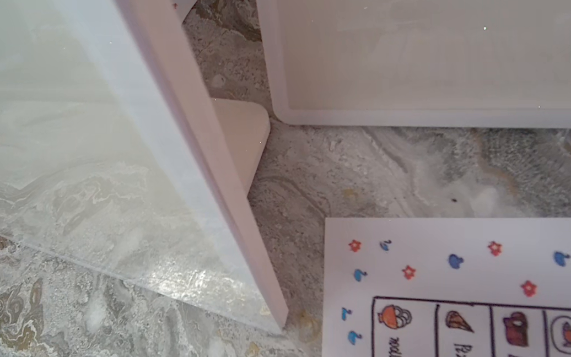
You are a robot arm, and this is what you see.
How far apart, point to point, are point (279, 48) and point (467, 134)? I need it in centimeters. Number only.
11.1
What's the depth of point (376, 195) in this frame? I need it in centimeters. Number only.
22.4
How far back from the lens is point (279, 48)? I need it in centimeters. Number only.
20.7
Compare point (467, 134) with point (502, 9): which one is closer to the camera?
point (502, 9)
